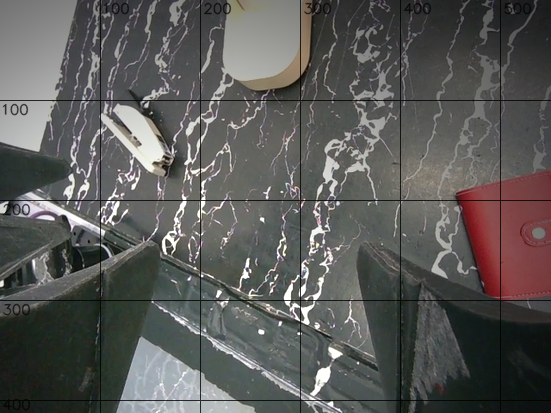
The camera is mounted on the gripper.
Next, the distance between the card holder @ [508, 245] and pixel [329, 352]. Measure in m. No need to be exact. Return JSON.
{"estimate_m": 0.21}
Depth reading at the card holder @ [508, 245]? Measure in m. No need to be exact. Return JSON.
{"estimate_m": 0.30}
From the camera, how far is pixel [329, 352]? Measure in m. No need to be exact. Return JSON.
{"estimate_m": 0.38}
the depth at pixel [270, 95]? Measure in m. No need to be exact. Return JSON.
{"estimate_m": 0.43}
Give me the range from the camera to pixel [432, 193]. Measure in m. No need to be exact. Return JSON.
{"estimate_m": 0.34}
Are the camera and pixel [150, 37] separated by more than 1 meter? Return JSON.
{"estimate": false}
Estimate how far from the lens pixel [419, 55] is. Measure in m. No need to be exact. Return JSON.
{"estimate_m": 0.36}
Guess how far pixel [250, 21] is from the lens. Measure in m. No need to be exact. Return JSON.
{"estimate_m": 0.44}
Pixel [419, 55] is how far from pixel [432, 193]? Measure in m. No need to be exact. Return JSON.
{"estimate_m": 0.15}
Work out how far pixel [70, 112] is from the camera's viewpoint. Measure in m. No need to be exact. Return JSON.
{"estimate_m": 0.61}
